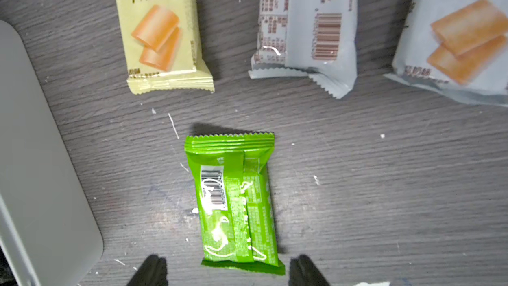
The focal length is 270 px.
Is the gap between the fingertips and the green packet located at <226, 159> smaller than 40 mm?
No.
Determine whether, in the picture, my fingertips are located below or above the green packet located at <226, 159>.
Below.
